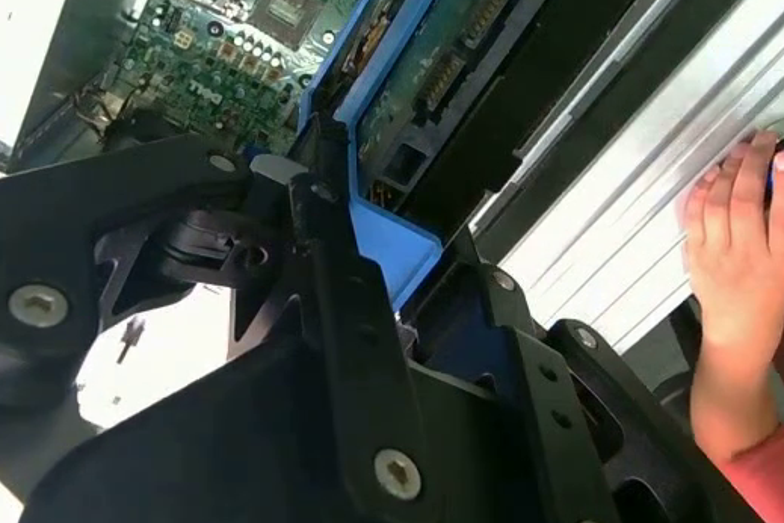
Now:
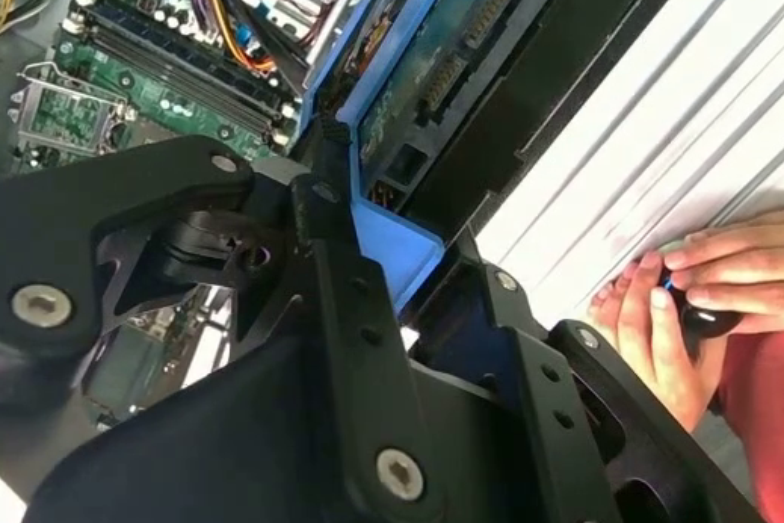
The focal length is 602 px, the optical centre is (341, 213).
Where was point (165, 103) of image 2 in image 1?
out of view
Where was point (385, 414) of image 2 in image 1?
on the gripper
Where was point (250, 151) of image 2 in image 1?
hidden
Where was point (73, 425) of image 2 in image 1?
on the gripper
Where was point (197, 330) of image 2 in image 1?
hidden
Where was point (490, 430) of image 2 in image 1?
on the gripper
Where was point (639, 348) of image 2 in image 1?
[752, 220]
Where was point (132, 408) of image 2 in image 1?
hidden
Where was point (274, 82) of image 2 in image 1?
out of view
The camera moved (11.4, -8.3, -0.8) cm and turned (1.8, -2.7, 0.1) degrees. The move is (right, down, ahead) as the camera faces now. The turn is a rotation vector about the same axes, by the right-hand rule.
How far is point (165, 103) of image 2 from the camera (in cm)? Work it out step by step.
In image 1: out of view, so can't triangulate
Estimated depth ≈ 40.6 cm
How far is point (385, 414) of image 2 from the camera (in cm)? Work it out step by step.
In image 1: it moves with the camera, so can't triangulate
Estimated depth ≈ 6.9 cm
